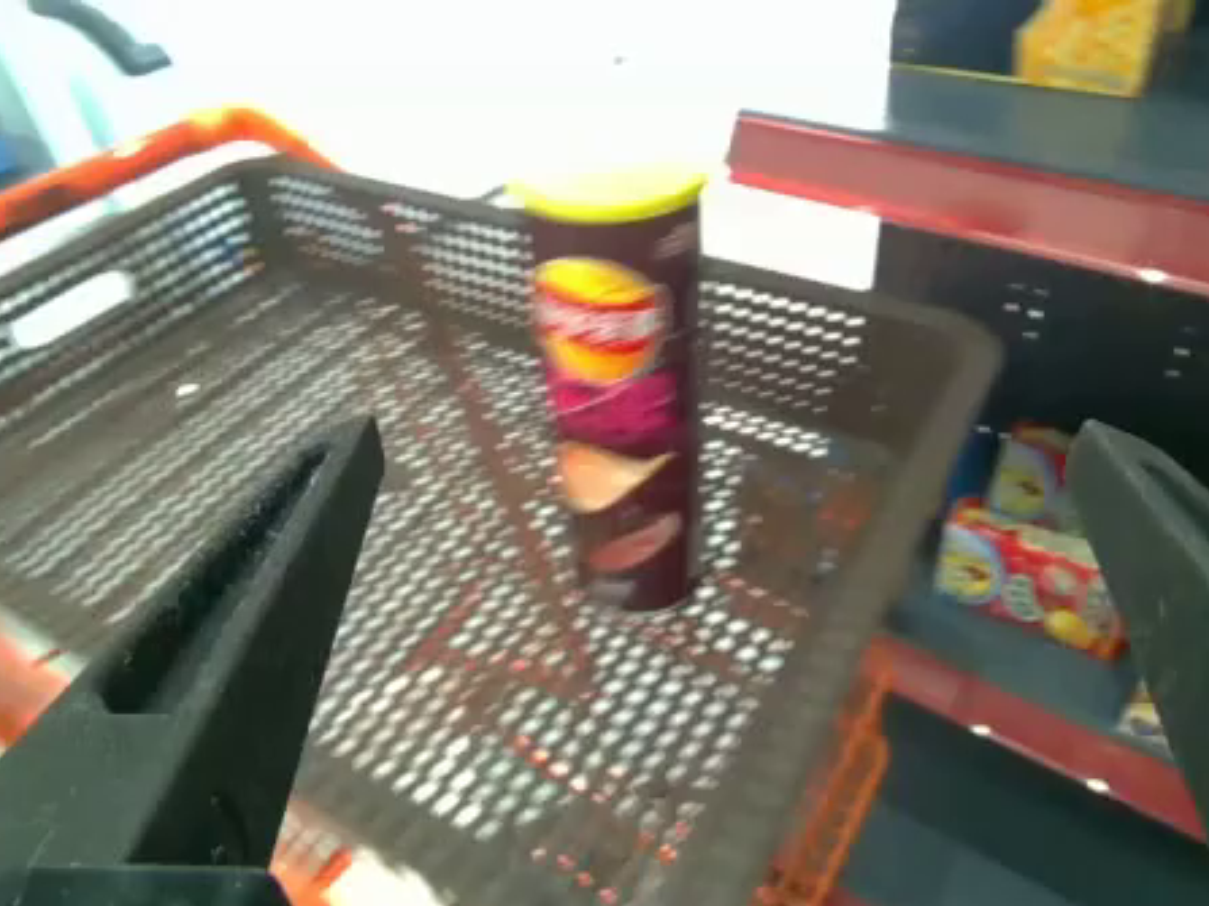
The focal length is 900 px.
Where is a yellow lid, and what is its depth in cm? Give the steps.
Position in the image: (620, 193)
Opposite edges: (525, 206), (702, 186)
Size in pixels = sqrt((702 - 525)^2 + (206 - 186)^2) = 178 px
Physical size ≈ 5.6 cm
Depth = focal length * physical size / size in pixels = 900 * 5.6 / 178 = 28.3 cm
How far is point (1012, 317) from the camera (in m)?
0.734
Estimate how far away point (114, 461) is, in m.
0.513
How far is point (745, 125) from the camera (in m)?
0.533
